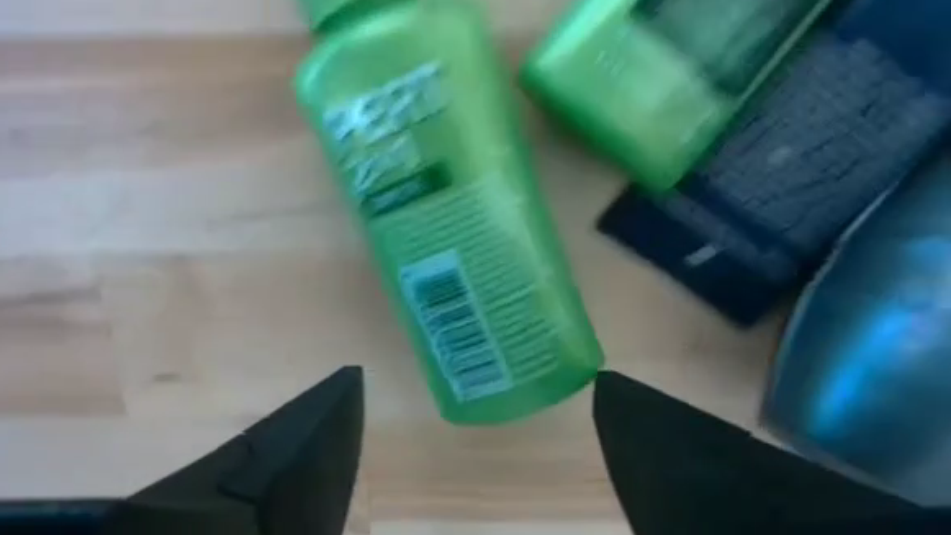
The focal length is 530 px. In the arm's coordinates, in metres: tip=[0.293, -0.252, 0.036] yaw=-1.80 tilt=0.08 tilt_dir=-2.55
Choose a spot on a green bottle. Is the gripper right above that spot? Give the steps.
Green bottle: pixel (406, 95)
Where the gripper would land: (480, 390)
Offset right in the picture ≈ -0.014 m
Offset up in the picture ≈ 0.057 m
Picture right, in the arm's axes = (cos(yaw), sin(yaw)) = (cos(-1.80), sin(-1.80)) = (-0.227, -0.974)
Picture up, in the arm's axes = (-sin(yaw), cos(yaw)) = (0.974, -0.227)
Move = offset right × picture right + offset up × picture up = -0.014 × (-0.227, -0.974) + 0.057 × (0.974, -0.227) = (0.059, 0.001) m
Goal = tip + move = (0.293, -0.252) + (0.059, 0.001) = (0.352, -0.251) m
Length of the move = √(0.059² + 0.001²) = 0.059 m
Lined up (within 0.02 m)? 0.059 ≥ 0.02, so no
